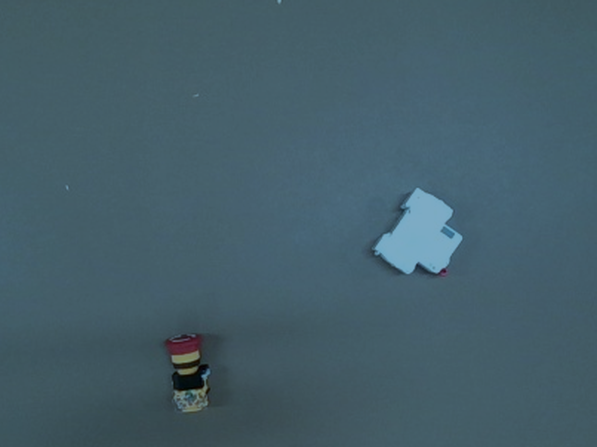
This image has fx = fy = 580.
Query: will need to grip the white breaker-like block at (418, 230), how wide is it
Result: approximately 2.5 inches
